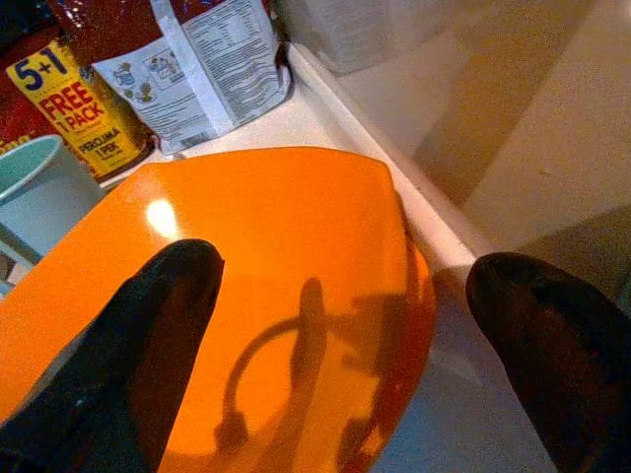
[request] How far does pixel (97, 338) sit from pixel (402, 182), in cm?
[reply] 14.7cm.
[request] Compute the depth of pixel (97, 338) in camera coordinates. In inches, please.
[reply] 2.5in.
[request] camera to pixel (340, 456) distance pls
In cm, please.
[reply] 9.6cm.
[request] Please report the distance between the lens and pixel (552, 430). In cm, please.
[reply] 7.1cm.
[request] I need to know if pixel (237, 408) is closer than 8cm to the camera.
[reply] No.
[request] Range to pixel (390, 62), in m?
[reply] 0.319m.
